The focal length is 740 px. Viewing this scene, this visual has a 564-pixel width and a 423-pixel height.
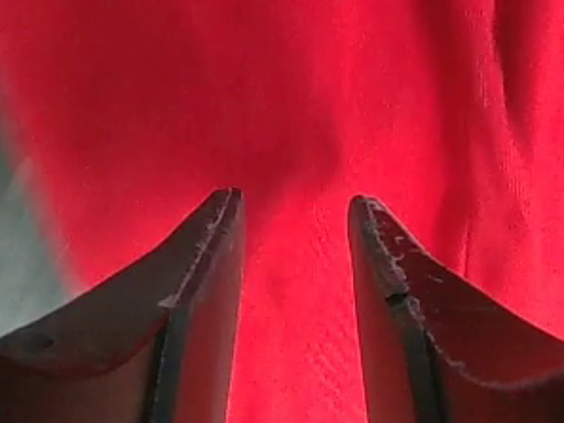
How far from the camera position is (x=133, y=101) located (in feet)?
0.460

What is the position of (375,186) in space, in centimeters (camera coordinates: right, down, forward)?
(2.0, -0.6, 16.2)

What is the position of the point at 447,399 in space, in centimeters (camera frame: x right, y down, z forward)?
(1.2, 1.4, 5.7)

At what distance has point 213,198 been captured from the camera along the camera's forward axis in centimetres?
14.3

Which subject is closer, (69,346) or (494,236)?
(69,346)

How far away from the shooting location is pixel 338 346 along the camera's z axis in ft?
0.596

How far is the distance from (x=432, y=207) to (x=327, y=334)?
1.55 inches

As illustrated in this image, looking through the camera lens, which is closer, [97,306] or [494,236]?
[97,306]

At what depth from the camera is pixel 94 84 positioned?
13.6cm

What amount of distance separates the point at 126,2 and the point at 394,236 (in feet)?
0.207

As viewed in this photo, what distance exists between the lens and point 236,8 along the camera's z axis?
0.448ft

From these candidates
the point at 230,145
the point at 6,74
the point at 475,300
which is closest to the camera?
the point at 475,300

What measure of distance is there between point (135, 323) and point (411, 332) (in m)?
0.031

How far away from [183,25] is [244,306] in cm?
6.6

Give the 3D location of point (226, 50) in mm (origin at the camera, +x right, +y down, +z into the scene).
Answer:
(-11, -31, 140)

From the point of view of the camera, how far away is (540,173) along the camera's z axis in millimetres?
173

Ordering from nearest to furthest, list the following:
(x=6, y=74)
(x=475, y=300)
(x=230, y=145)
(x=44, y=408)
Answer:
(x=44, y=408), (x=475, y=300), (x=6, y=74), (x=230, y=145)

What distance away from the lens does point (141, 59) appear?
137 millimetres

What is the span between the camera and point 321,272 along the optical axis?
0.556 feet

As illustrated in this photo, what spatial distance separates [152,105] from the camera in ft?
0.466

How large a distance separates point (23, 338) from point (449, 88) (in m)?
0.105

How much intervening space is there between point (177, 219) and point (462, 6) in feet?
0.236

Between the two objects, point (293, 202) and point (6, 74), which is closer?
point (6, 74)
